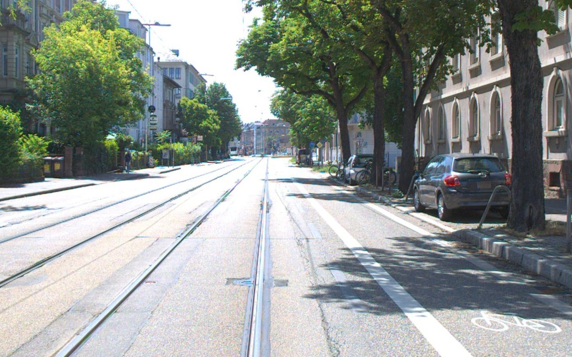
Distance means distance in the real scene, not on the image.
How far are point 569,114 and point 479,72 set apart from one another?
855cm

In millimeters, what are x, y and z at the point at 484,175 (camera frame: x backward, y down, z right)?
(-16993, -66, 4605)

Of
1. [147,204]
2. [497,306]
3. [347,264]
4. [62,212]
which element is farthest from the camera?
[147,204]

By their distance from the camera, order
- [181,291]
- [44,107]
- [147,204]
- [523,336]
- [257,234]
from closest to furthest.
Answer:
1. [523,336]
2. [181,291]
3. [257,234]
4. [147,204]
5. [44,107]

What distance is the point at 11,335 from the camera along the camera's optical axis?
618 cm

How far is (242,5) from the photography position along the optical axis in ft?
102

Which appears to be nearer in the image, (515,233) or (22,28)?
(515,233)

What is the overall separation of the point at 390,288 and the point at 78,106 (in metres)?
39.7

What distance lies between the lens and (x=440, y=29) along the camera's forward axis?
24.4m

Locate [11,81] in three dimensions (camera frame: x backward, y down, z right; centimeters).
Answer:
(-4629, -584, -1741)

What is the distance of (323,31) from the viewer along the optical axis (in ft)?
98.6

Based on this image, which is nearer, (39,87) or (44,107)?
(44,107)

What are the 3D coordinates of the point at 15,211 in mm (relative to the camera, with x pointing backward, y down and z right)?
(-19107, 805, -7040)

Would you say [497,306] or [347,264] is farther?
[347,264]

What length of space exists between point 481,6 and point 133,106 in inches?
1225

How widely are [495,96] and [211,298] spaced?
23703mm

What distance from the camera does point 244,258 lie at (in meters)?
10.6

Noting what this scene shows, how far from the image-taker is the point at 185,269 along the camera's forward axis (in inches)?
379

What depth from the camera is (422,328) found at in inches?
254

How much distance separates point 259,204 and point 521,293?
13082 mm

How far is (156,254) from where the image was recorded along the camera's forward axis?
10998 mm

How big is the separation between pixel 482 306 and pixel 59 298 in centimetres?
439

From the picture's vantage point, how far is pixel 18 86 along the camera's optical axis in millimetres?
47415
